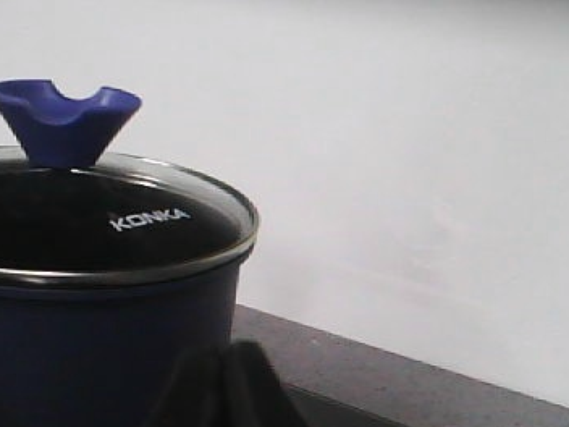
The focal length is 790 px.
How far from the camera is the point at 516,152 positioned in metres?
0.509

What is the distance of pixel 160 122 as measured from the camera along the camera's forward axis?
594 millimetres

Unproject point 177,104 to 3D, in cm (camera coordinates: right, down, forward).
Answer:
(-8.0, -8.1, 58.6)

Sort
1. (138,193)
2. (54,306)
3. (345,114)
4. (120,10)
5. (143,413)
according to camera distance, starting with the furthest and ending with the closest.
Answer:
1. (120,10)
2. (345,114)
3. (138,193)
4. (143,413)
5. (54,306)

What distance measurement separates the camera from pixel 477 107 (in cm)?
51.0

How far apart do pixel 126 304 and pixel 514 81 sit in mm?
318

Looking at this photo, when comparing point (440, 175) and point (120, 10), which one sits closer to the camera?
point (440, 175)

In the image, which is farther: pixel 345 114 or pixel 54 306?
pixel 345 114

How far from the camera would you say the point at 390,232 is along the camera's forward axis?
55.1cm

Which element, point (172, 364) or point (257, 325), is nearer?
point (172, 364)

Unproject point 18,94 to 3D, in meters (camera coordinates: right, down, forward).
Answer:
(-0.108, -0.048, 0.317)

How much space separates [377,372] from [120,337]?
296 millimetres

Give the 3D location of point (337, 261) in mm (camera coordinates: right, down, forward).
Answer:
(37, 34, 571)

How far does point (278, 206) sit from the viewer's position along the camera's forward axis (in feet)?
1.891

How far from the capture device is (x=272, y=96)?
0.557 meters

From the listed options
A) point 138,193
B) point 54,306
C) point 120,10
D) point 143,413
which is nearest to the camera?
point 54,306

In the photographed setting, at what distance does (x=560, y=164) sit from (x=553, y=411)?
158 millimetres

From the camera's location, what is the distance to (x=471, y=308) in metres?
0.545

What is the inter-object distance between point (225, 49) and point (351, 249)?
6.59 inches

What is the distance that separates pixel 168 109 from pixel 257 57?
0.083 meters

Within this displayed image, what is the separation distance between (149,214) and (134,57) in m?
0.302

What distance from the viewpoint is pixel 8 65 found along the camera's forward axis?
2.074 ft

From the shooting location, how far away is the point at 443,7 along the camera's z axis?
502 millimetres
